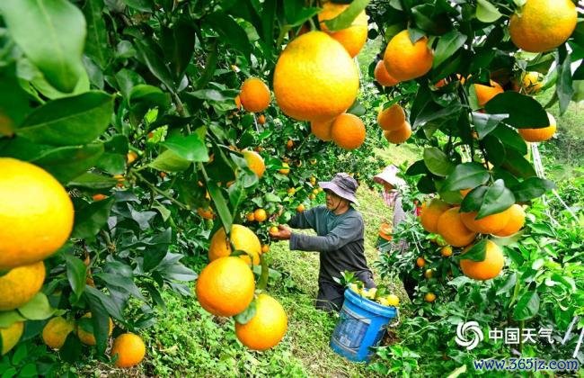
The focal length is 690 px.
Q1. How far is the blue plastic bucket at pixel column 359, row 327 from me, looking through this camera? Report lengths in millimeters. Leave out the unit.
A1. 3723

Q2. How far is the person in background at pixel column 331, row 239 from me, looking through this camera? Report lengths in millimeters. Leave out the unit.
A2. 4223

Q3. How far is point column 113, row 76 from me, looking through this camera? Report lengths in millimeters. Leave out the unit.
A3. 1832

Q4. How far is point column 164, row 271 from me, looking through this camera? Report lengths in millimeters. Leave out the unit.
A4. 2301

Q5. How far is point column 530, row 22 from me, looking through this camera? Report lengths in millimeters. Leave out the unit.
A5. 1820

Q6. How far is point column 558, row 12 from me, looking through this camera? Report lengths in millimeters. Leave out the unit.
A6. 1810

